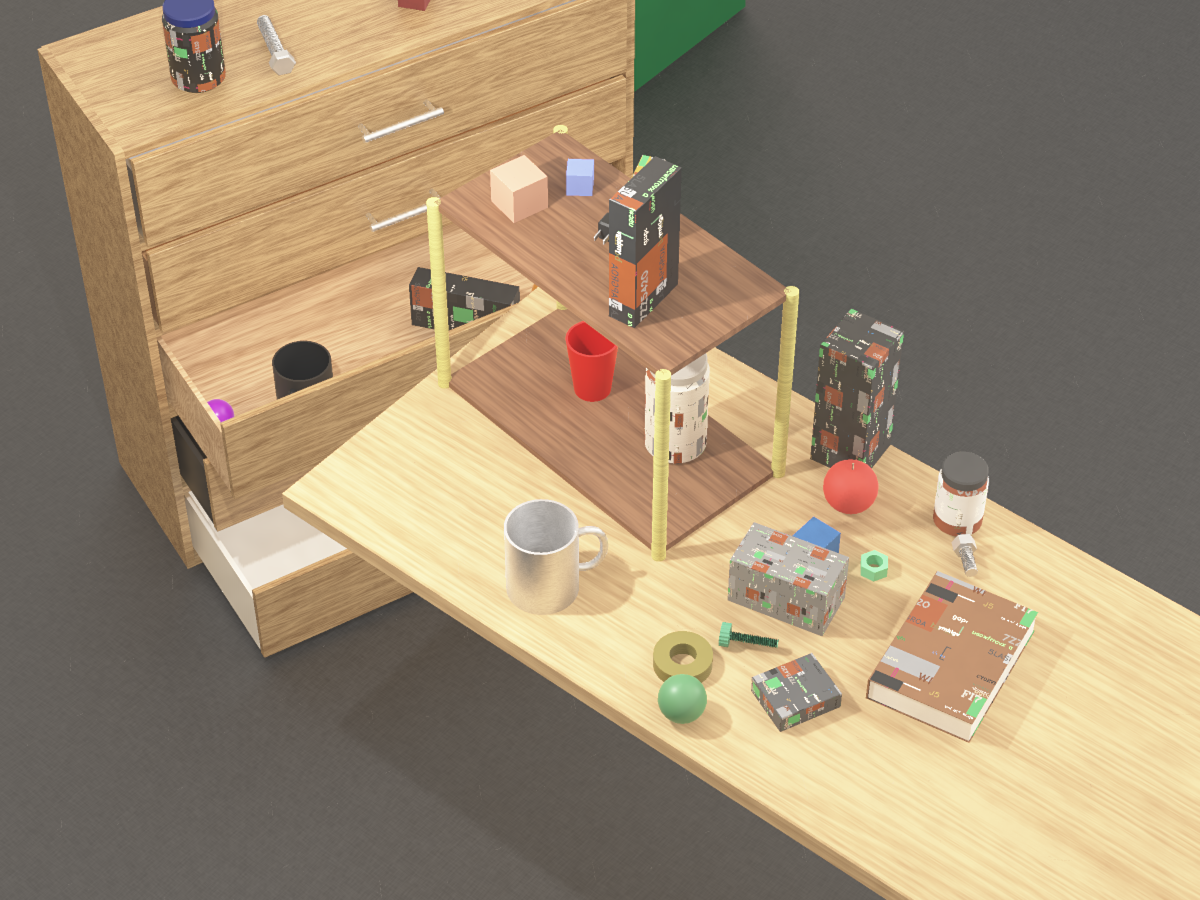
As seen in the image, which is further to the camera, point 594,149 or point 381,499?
point 594,149

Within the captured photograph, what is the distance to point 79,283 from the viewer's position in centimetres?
447.6

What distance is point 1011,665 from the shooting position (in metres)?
2.948

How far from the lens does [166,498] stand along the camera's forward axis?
395.1cm

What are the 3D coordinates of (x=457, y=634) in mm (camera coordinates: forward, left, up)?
(3917, 221, -287)

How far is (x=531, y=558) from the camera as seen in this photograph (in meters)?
2.940

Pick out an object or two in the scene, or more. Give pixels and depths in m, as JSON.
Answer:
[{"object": "cube", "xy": [519, 188], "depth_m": 3.001}, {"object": "block", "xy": [580, 177], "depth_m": 3.047}]

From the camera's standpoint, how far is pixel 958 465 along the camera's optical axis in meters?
3.047

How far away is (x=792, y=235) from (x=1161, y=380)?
28.18 inches

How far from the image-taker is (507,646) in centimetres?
299.7

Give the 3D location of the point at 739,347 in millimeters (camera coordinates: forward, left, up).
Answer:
(4364, -241, 177)

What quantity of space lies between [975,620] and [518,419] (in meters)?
0.651

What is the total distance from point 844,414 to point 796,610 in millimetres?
272

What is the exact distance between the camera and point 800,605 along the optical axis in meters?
2.967

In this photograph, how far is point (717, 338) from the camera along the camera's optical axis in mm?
2894

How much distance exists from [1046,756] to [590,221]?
0.828 metres

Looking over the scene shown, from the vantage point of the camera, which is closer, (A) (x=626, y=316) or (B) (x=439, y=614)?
(A) (x=626, y=316)

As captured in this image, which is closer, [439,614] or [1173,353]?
[439,614]
